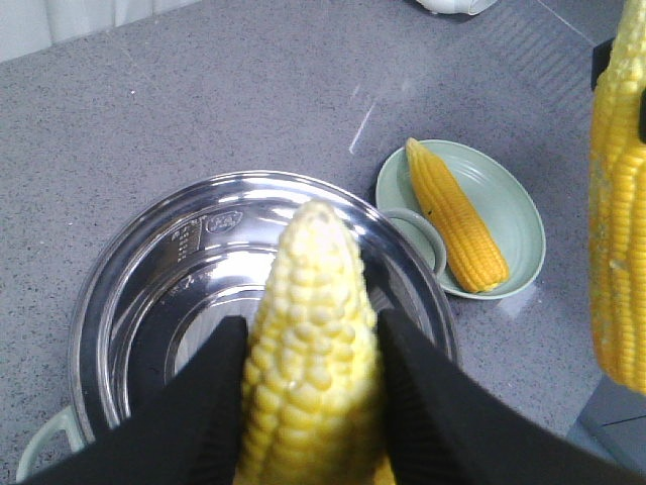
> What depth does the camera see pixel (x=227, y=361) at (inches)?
That's 3.6 inches.
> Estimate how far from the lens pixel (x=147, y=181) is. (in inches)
Looks like 19.2 inches.
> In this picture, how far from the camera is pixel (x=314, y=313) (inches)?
Roughly 3.9 inches.
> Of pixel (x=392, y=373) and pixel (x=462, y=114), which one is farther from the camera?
Pixel (x=462, y=114) is more distant.
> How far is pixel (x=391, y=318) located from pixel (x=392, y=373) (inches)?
Somewhere around 0.6 inches.
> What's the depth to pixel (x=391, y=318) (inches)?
Somewhere near 4.2 inches.
